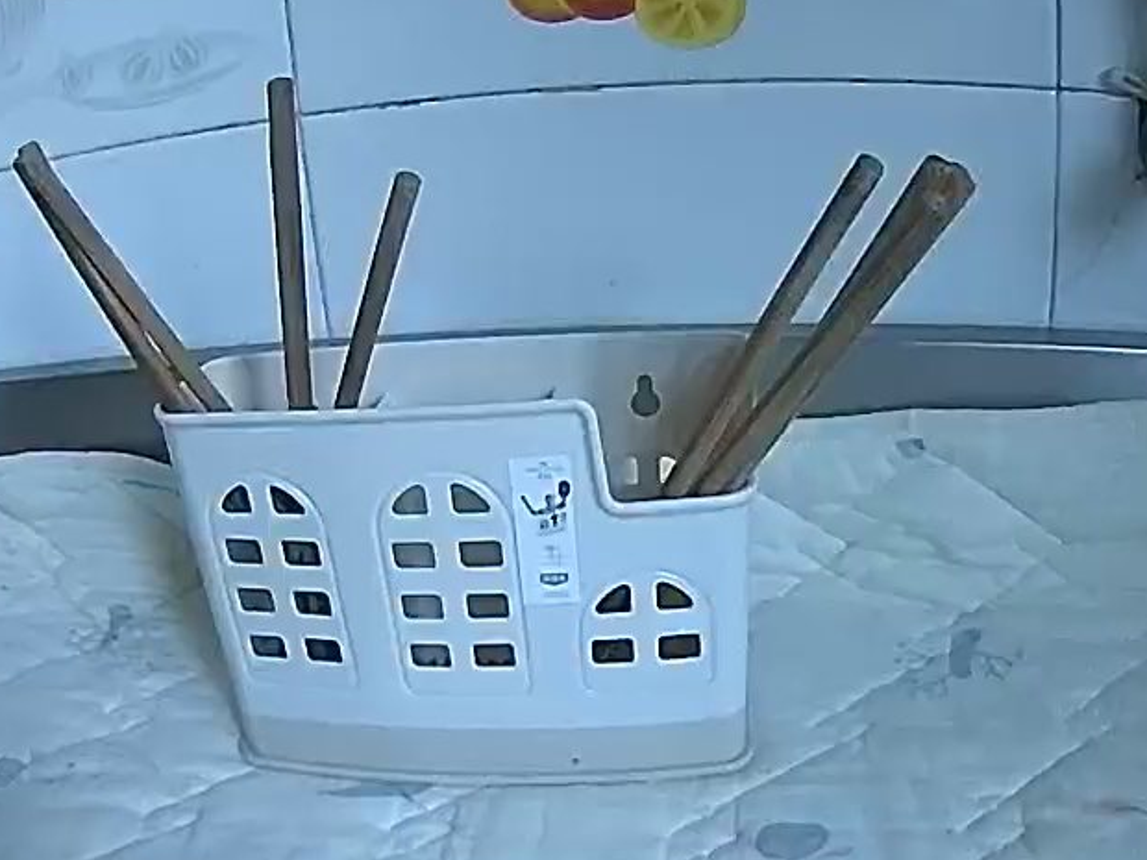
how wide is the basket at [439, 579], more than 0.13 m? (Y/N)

Y

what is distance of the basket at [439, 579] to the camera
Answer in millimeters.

The basket at [439, 579] sits about 368 mm away.

